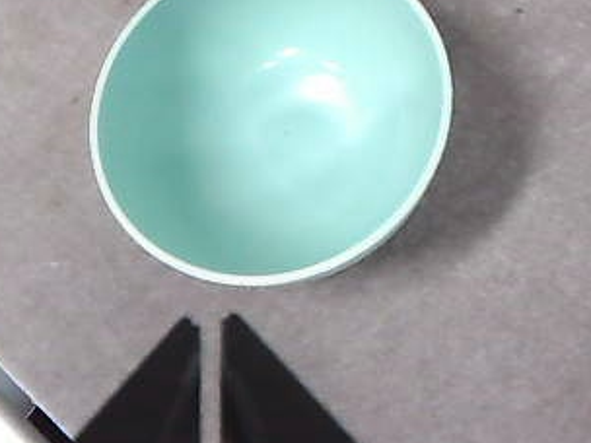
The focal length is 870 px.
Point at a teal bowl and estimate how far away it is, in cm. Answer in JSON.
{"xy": [271, 103], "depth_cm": 33.7}
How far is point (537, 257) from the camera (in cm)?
29.6
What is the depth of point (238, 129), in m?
0.34
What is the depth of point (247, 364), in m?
0.10
